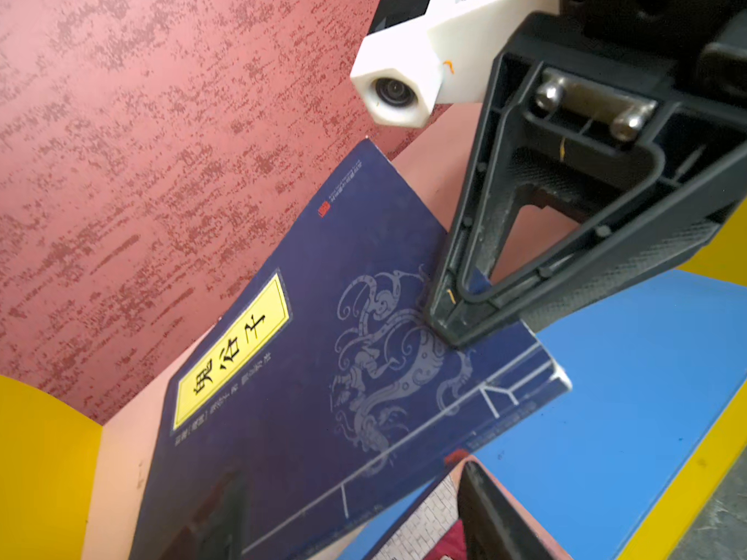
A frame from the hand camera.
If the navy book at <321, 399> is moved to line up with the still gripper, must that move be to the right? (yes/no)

Yes

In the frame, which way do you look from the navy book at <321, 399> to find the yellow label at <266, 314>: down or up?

Up

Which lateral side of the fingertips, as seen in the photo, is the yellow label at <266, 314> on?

Left

